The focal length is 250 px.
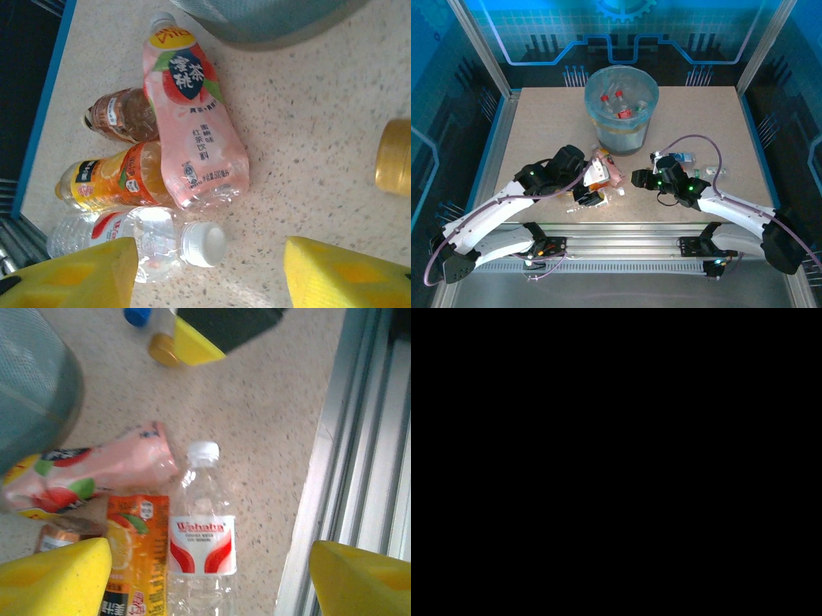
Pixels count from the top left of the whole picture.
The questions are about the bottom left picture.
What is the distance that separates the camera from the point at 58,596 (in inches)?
2.49

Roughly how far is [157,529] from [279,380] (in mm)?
221

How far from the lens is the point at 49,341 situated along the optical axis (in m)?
0.256

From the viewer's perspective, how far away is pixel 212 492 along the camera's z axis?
0.246 m

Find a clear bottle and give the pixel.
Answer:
(202, 545)

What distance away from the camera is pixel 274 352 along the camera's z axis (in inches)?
12.21

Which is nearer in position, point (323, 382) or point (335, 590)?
point (335, 590)

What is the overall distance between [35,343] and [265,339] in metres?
0.254

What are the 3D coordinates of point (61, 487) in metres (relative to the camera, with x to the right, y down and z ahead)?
(-0.134, 0.024, 0.230)

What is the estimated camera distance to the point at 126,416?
1.010 feet

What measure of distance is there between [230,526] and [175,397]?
0.174 meters

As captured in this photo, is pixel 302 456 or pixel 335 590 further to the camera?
pixel 302 456

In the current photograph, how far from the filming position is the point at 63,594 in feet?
0.214

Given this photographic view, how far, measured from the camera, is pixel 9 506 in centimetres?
23.6

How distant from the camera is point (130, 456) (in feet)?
0.752

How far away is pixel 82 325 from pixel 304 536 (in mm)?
395

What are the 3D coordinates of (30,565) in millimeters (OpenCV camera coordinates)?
(-50, 30, 70)

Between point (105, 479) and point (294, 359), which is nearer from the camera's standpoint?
point (105, 479)
